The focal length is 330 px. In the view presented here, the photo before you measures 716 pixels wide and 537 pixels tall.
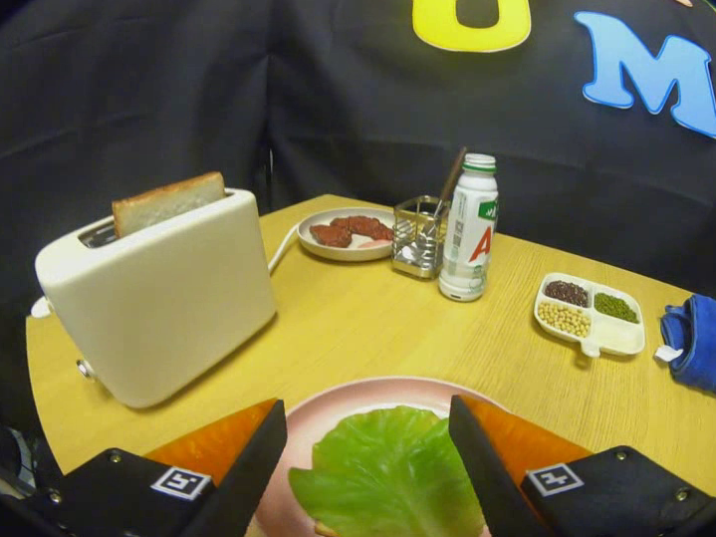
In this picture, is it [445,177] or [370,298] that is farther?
[445,177]

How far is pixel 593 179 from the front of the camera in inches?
20.12

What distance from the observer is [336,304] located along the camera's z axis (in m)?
0.420

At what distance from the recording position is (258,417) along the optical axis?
0.390 feet

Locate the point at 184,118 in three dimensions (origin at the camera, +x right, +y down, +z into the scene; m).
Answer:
(-0.487, -0.481, 0.724)

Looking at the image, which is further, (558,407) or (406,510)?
(558,407)

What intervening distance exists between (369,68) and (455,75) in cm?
22.6

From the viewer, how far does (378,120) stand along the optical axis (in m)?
0.731

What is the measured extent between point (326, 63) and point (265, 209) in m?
0.586

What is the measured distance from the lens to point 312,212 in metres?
0.741

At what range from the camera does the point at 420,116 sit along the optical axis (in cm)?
67.0

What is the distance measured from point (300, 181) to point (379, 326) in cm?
72.6

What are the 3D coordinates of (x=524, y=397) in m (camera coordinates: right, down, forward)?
(0.157, 0.140, 0.259)

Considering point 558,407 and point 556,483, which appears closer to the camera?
point 556,483

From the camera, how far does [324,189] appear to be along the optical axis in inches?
36.20

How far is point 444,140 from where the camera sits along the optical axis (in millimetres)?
666

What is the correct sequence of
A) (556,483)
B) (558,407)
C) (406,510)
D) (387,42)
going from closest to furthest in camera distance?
(556,483), (406,510), (558,407), (387,42)

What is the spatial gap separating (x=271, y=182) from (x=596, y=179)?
94.2 cm

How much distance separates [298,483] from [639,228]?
0.744 metres

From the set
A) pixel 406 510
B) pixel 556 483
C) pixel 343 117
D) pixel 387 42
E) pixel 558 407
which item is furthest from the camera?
pixel 343 117

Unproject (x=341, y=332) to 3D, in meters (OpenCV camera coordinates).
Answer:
(-0.020, 0.084, 0.369)

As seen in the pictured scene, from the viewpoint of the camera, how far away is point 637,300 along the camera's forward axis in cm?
36.6

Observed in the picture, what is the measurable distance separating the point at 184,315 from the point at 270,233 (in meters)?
0.388
